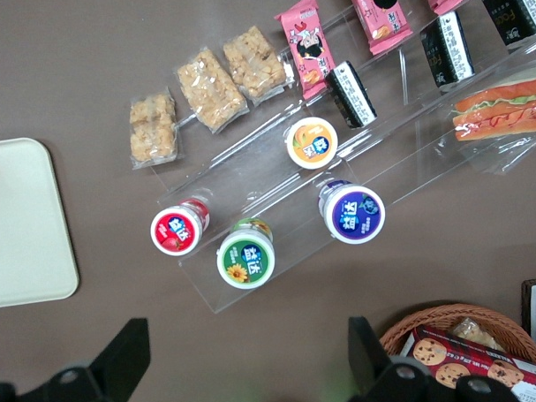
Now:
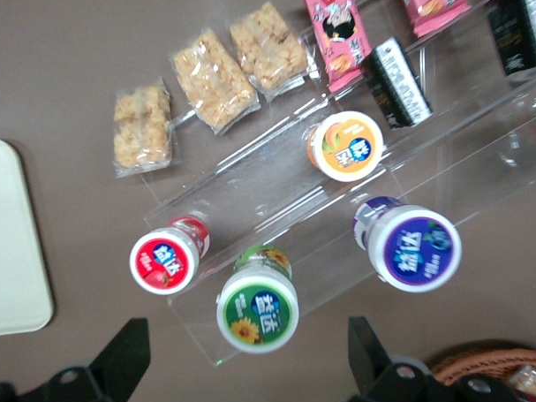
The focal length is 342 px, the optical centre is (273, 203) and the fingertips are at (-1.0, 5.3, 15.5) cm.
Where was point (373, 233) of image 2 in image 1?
[326, 203]
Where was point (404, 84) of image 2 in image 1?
[355, 95]
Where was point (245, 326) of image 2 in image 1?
[237, 270]
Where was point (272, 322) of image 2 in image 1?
[256, 267]
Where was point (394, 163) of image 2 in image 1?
[348, 155]
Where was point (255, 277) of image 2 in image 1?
[244, 235]
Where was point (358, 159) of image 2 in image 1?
[320, 152]
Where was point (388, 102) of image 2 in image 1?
[344, 109]
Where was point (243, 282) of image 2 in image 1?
[235, 238]
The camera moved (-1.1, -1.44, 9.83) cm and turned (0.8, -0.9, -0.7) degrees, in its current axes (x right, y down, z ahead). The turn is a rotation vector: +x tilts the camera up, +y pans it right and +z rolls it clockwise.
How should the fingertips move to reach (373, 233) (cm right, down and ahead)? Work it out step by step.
Match in image 1: (326, 203)
Lens distortion: small
Without the rotation = (326, 203) rotated by (-0.8, 0.9, 0.7) degrees = (331, 208)
Disparity in x = 331 − 373 = -42 px
Pixels from centre = 331 − 273 = 58 px
Depth = (focal length × move right − pixels from centre × move ahead) / disparity = (342 × (-1.1) − 58 × 9.83) / (-42) = (-376.2 − 570.14) / (-42) = -946.34 / (-42) = 22.5 cm
Right of the camera = (x − centre x) × depth / focal length = (373 − 273) × 22.5 / 342 = 6.6 cm
Down from the camera = (y − centre y) × depth / focal length = (233 − 203) × 22.5 / 342 = 2.0 cm
From the fingertips = (right, down, depth) − fingertips = (6.6, 2.0, 22.5) − (-1.0, 5.3, 15.5) = (7.6, -3.3, 7.0) cm
Is that point where the fingertips would close? no
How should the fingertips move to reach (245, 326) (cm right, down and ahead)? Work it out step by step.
Match in image 1: (237, 270)
Lens distortion: small
Without the rotation = (237, 270) rotated by (-0.8, 0.9, 0.7) degrees = (241, 274)
Disparity in y = 274 − 326 = -52 px
Pixels from centre = 274 − 203 = 71 px
Depth = (focal length × move down − pixels from centre × move ahead) / disparity = (342 × (-1.44) − 71 × 9.83) / (-52) = (-492.48 − 697.93) / (-52) = -1190.41 / (-52) = 22.9 cm
Right of the camera = (x − centre x) × depth / focal length = (245 − 273) × 22.9 / 342 = -1.9 cm
Down from the camera = (y − centre y) × depth / focal length = (326 − 203) × 22.9 / 342 = 8.2 cm
From the fingertips = (right, down, depth) − fingertips = (-1.9, 8.2, 22.9) − (-1.0, 5.3, 15.5) = (-0.9, 2.9, 7.4) cm
Is that point where the fingertips would close? no
